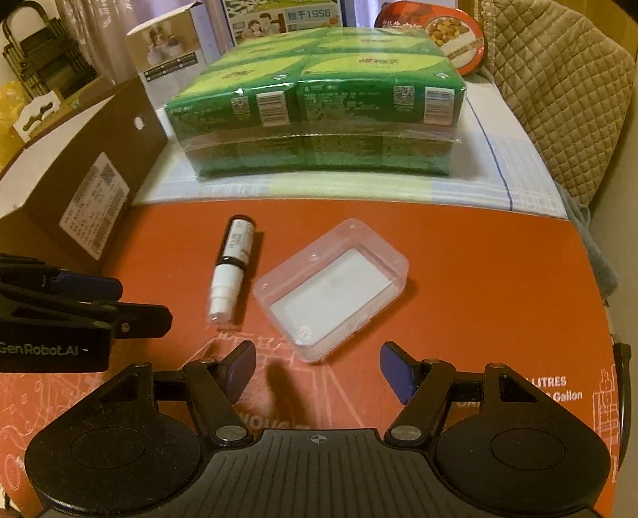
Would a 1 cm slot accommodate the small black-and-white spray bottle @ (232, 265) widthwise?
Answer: no
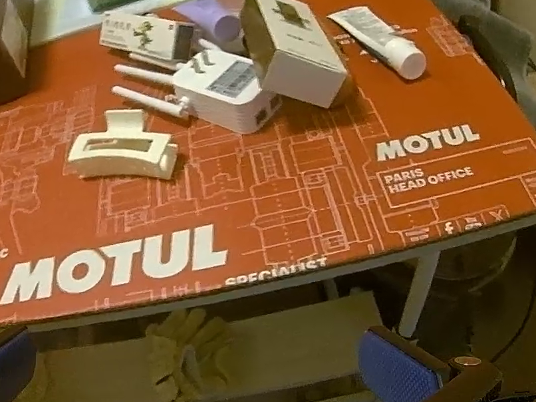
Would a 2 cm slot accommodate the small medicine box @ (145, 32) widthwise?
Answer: no
